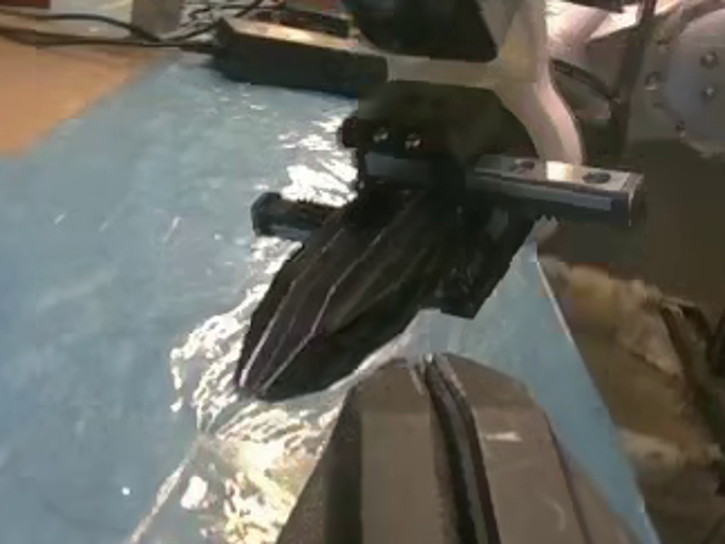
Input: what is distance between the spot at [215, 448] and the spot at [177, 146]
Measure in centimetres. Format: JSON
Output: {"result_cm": 36.4}
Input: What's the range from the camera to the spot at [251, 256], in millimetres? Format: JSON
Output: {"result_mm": 474}
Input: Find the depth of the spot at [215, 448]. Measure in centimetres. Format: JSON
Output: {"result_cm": 31.1}
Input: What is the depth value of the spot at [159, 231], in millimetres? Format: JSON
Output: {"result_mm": 481}
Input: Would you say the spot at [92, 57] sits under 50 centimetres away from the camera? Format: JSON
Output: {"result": false}
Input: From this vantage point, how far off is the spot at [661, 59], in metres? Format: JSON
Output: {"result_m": 0.295}
